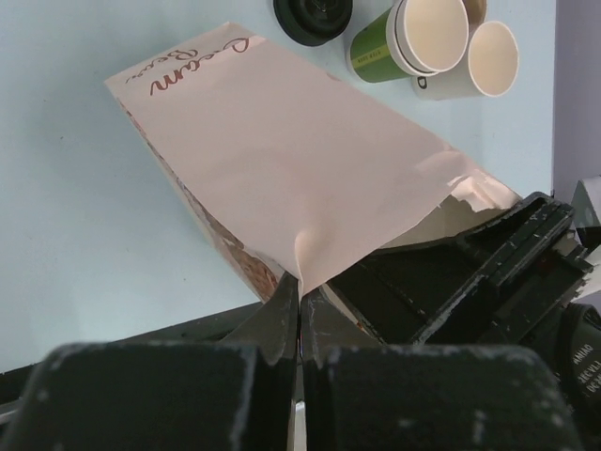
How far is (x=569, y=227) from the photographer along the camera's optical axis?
15.3 centimetres

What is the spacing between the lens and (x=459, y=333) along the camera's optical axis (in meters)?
0.154

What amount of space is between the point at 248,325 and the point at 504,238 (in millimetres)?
128

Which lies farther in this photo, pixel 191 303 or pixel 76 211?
pixel 191 303

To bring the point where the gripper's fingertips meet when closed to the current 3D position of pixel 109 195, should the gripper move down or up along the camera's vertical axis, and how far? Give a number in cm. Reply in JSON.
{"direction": "up", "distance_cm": 5.0}

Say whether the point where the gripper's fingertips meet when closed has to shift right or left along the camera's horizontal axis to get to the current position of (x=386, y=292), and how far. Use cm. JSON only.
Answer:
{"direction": "right", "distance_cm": 4.3}

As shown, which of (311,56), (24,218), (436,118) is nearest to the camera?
(24,218)

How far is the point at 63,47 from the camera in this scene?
33.3cm

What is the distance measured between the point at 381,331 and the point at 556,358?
71mm

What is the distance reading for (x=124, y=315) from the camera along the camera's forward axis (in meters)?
0.389

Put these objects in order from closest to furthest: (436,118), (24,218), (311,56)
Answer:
(24,218)
(311,56)
(436,118)

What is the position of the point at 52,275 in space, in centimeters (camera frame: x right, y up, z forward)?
(-24.5, -4.7, 35.3)

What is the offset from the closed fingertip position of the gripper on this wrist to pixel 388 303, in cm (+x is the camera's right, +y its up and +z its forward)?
(4.3, -1.9, 2.4)

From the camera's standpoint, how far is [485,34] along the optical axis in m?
0.436

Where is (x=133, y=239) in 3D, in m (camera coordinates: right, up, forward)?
(-0.178, -0.012, 0.382)

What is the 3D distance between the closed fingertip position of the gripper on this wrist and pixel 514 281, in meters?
0.090

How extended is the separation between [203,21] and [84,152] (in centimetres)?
18.5

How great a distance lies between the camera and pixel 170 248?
1.315ft

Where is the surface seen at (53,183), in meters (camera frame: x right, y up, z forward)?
(-0.237, 0.042, 0.344)

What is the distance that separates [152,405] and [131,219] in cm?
38.7

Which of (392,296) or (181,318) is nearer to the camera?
(392,296)

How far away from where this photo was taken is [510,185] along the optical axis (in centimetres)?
64.9

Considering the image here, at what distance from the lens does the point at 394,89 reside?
50.7 cm

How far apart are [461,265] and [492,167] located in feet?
1.751

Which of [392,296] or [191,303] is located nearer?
[392,296]

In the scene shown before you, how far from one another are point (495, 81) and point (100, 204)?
19.17 inches

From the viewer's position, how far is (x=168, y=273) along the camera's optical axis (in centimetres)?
40.4
